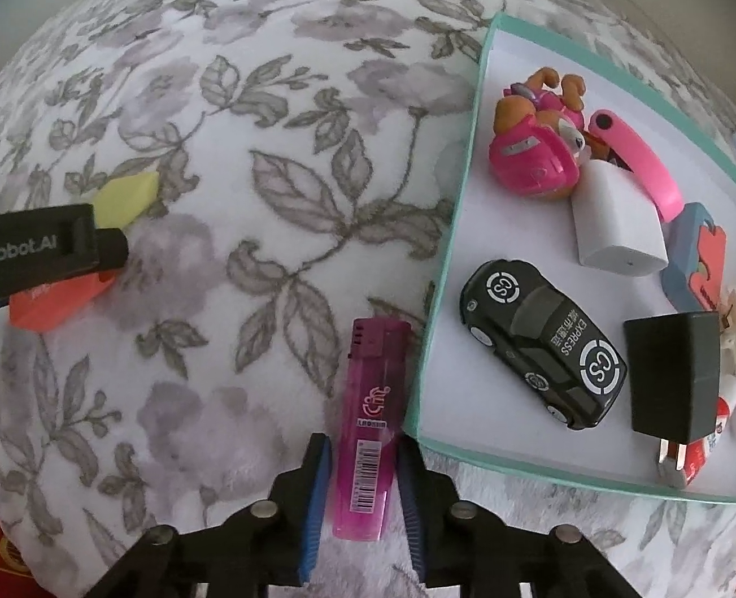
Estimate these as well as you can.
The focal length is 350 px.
the surface at (98,388) distance to camera: 12 cm
the surface at (321,484) distance to camera: 9 cm
the surface at (409,234) distance to camera: 14 cm
the surface at (238,186) distance to camera: 14 cm
the surface at (492,433) distance to camera: 11 cm
the surface at (242,111) distance to camera: 15 cm
sensor-to-surface at (237,170) distance: 14 cm
distance from the surface at (409,234) to the surface at (237,170): 8 cm
